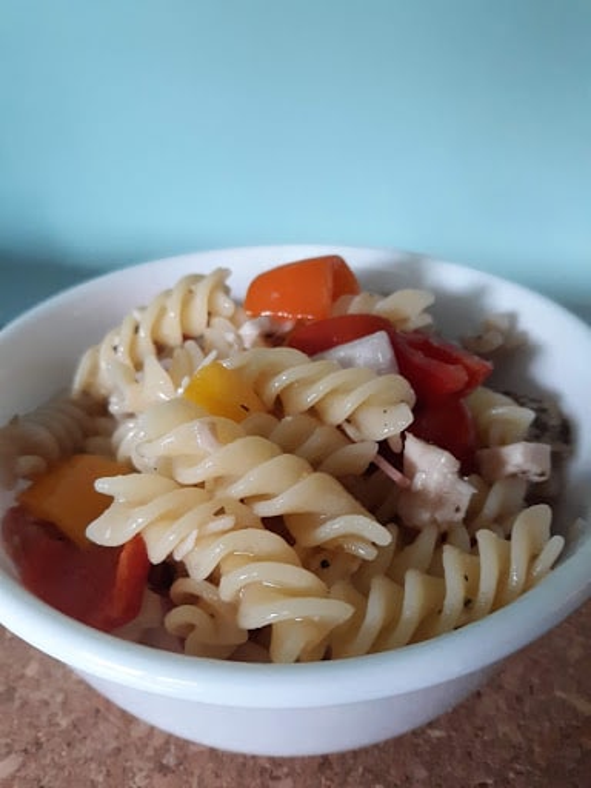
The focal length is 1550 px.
Lengthwise, the cooked pasta at [265, 482] comes in at around 0.049 meters.
Measured across, the yellow bell pepper chunk at [71, 494] comes to 0.020 meters.
The vector from the fusilli pasta spiral at [328, 391] to the white onion slice at [365, 353] has a length of 0.015 meters.
From the image, the width of the cooked pasta at [265, 482] is estimated at 0.013 meters.
Width-wise, the fusilli pasta spiral at [328, 391] comes in at 0.012 meters.
